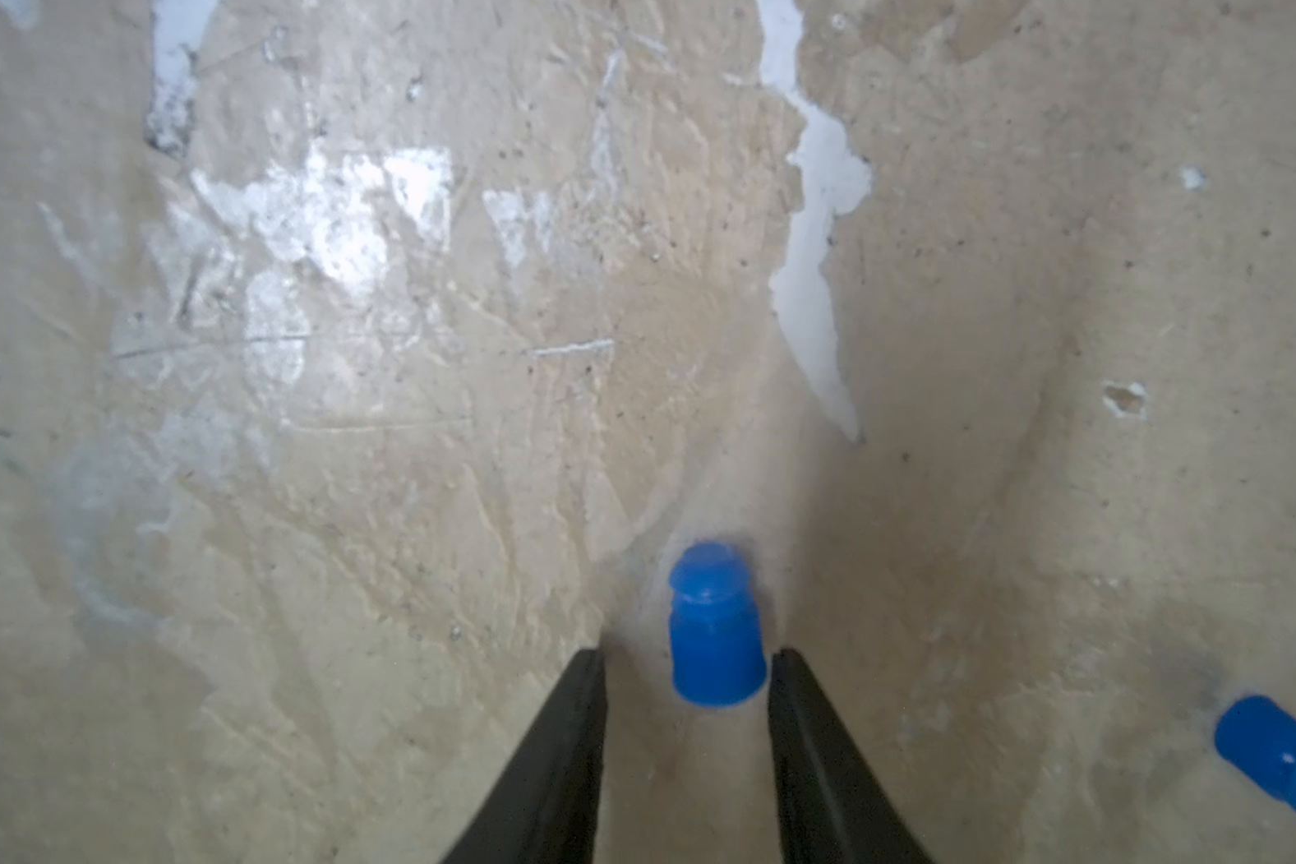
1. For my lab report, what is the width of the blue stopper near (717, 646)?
1.5 cm
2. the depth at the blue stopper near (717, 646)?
9.0 cm
